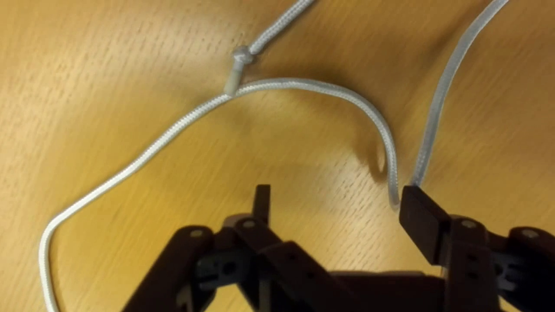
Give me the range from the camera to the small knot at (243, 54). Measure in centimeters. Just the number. 19.2
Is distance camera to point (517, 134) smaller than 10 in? Yes
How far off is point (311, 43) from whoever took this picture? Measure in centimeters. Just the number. 19.3
